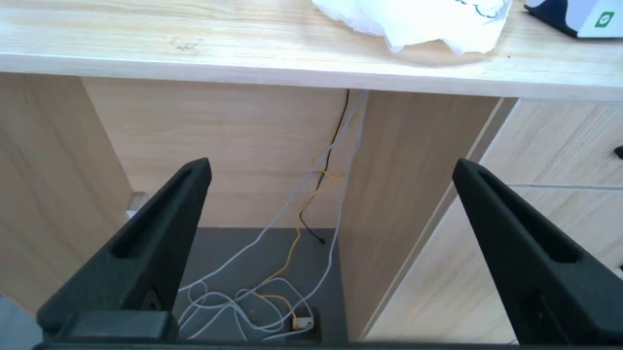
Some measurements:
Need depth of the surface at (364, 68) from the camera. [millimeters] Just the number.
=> 300
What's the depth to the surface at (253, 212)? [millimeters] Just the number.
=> 1229
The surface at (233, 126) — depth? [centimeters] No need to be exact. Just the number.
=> 94
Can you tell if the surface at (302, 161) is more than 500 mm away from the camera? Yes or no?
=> Yes.
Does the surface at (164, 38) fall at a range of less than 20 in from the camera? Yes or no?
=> Yes.
